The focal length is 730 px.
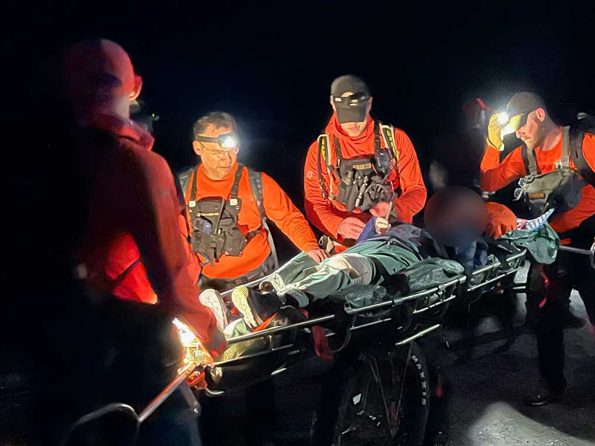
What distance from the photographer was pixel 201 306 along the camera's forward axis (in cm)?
269

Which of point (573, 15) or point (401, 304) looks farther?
point (573, 15)

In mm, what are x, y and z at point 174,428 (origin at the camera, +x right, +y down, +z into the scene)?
(-449, 758, 2728)

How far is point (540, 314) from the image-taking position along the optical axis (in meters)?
5.23

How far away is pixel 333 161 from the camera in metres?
5.60

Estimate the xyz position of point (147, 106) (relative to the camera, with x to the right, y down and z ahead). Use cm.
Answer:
(-267, -209, 1443)

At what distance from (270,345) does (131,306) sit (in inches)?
38.6

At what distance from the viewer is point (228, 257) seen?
194 inches

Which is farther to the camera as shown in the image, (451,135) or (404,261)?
(451,135)

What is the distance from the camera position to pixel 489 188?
18.1 feet

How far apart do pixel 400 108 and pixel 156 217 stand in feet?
51.5

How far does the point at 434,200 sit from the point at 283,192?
1158 mm

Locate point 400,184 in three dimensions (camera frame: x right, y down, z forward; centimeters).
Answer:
(80, -30, 566)

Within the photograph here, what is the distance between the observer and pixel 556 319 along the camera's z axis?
17.0 ft

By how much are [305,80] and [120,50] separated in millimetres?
16196

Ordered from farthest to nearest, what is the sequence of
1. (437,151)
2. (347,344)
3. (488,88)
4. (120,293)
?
(488,88) > (437,151) > (347,344) > (120,293)

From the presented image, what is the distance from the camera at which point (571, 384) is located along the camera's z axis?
18.5 ft

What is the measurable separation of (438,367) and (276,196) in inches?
63.6

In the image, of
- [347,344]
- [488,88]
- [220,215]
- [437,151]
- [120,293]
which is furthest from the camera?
[488,88]

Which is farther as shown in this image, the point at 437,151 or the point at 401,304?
the point at 437,151

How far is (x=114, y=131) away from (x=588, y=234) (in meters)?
3.65

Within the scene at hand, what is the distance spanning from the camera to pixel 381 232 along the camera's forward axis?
4.97 m

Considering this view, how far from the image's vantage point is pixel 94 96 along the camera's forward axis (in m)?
2.73
